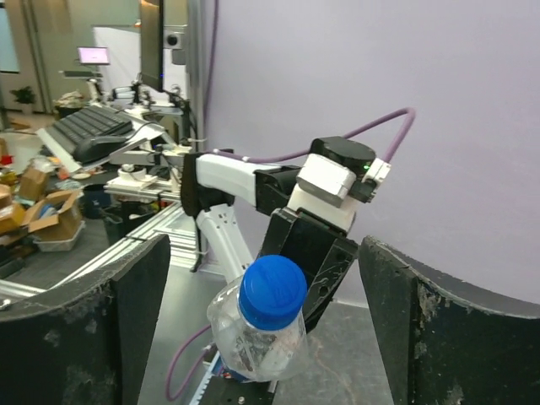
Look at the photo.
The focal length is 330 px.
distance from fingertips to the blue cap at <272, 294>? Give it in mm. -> 23
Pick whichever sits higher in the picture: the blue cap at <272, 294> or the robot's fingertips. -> the robot's fingertips
